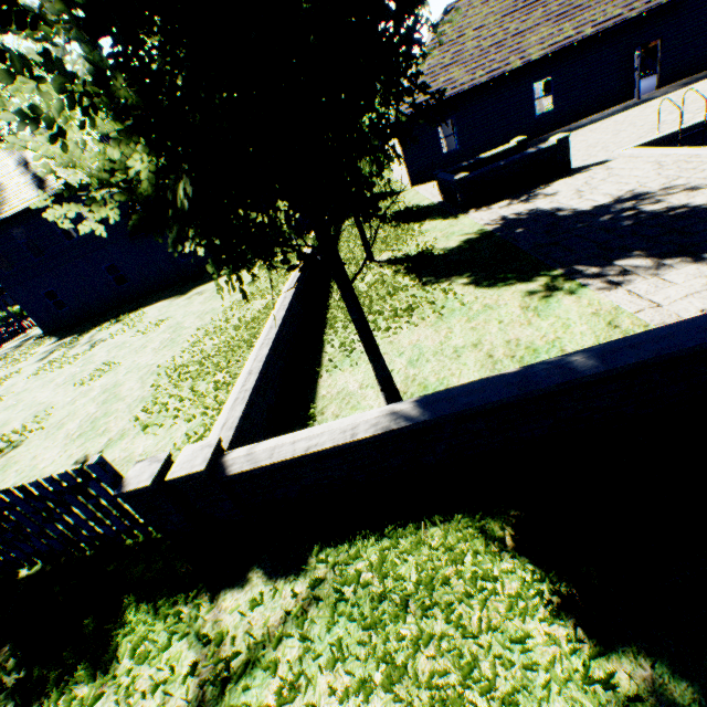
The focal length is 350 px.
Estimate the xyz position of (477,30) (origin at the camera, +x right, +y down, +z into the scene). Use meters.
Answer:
(6.70, -17.41, 19.05)

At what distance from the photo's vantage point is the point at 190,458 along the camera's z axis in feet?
11.6

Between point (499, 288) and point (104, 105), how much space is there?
595 cm

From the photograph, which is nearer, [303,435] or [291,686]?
[291,686]

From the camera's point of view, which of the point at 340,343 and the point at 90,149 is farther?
the point at 340,343

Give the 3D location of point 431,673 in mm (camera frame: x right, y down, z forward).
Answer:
(502, 2060, 2277)

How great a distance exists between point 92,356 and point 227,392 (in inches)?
416

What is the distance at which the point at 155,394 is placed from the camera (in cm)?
803

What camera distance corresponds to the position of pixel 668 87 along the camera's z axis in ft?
57.7

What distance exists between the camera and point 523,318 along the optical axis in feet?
17.5

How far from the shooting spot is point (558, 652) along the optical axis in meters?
2.12

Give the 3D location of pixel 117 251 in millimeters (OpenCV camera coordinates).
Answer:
(-14876, -6445, 22297)

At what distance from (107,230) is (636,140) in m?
26.3

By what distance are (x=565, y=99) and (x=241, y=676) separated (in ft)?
82.4

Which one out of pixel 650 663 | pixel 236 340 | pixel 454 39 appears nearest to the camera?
pixel 650 663

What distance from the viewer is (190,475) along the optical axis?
3.45 meters

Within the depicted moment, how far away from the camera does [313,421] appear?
5.06 m

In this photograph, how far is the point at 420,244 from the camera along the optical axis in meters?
10.5

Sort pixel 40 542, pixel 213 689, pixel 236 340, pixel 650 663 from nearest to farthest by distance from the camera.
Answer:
1. pixel 650 663
2. pixel 213 689
3. pixel 40 542
4. pixel 236 340

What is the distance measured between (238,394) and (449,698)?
3.69 meters

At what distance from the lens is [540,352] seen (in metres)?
4.54

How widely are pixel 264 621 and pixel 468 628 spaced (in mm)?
1630

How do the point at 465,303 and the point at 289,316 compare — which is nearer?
the point at 465,303
